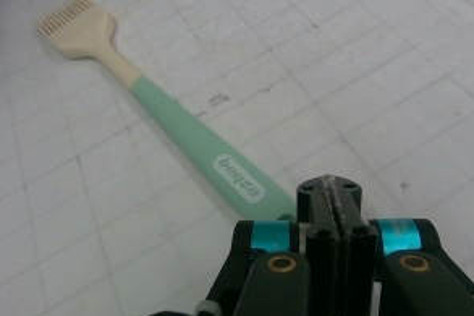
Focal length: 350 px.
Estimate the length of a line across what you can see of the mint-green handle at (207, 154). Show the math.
Real size ≈ 1.4 cm
Edges: (197, 165), (222, 140)
Size in pixels = sqrt((222 - 197)^2 + (165 - 140)^2) = 35 px
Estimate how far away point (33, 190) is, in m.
0.144
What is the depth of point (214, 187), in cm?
12.8
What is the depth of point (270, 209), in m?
0.109
